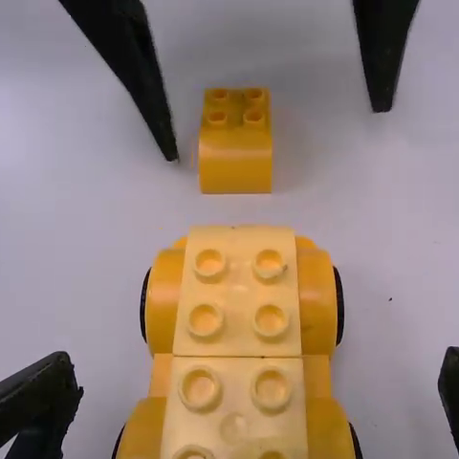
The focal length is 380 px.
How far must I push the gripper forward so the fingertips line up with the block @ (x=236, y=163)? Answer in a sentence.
The along-axis distance from the fingertips to the block @ (x=236, y=163) works out to 8.6 cm.
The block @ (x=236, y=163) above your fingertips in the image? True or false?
True.
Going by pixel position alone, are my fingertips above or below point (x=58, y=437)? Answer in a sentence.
In the picture, the fingertips are above point (x=58, y=437).
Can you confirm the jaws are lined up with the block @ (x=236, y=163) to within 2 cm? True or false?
false
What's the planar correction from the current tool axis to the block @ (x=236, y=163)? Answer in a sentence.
The in-plane displacement from the gripper axis to the block @ (x=236, y=163) amounts to 0.9 cm left and 3.0 cm up.
